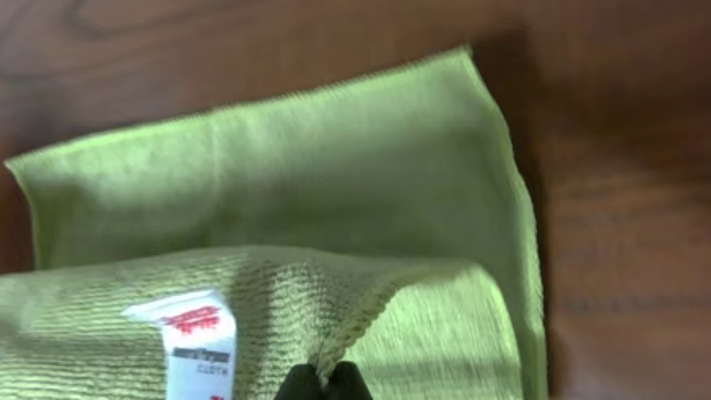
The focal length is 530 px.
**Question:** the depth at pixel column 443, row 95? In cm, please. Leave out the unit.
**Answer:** 19.9

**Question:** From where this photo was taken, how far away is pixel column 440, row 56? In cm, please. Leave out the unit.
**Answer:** 20.5

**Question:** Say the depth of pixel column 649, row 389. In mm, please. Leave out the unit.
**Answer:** 160

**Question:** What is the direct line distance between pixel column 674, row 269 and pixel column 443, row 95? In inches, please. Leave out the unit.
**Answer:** 3.7

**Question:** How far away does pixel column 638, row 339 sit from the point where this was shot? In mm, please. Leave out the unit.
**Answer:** 163

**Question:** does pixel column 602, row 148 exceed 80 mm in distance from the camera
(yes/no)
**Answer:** Yes.

